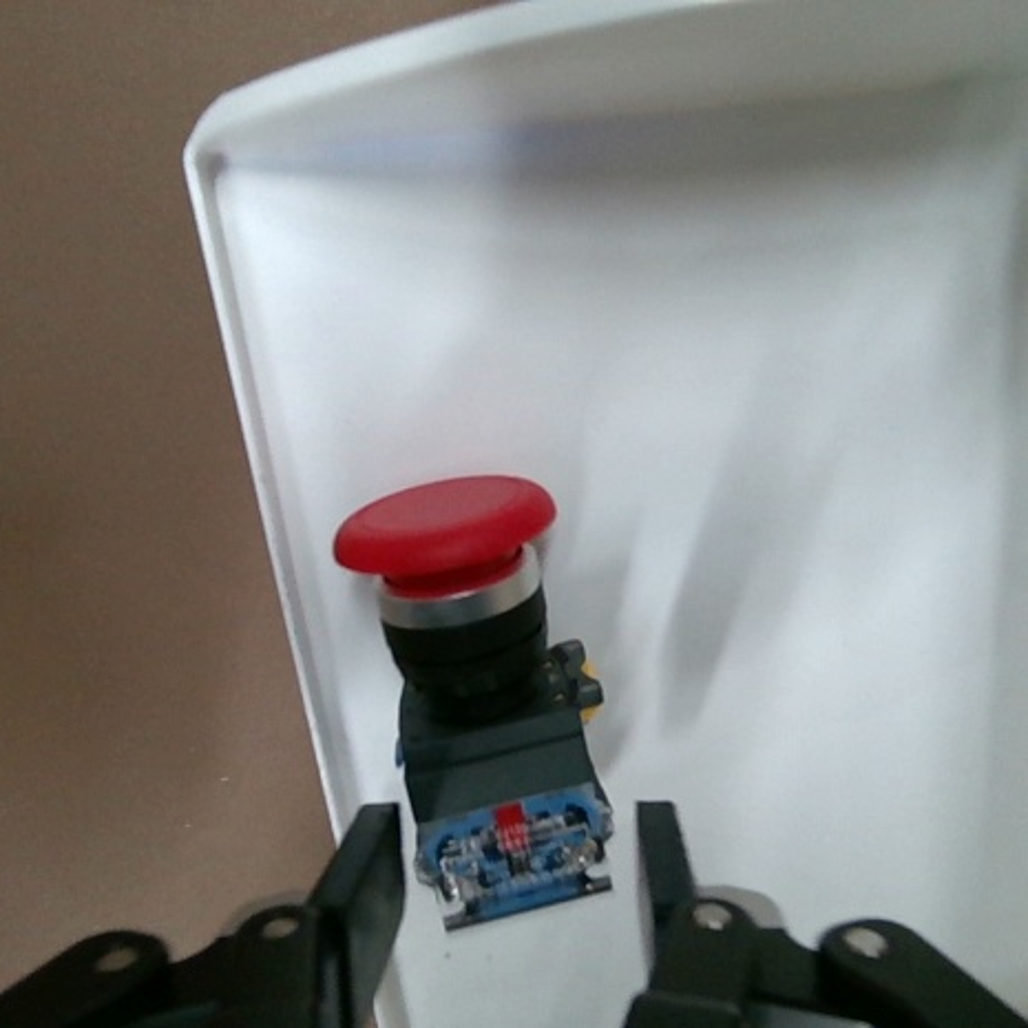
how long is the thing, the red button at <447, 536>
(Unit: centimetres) I make the red button at <447, 536> about 3.8 centimetres.
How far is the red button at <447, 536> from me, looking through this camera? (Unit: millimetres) Close to 140 millimetres.
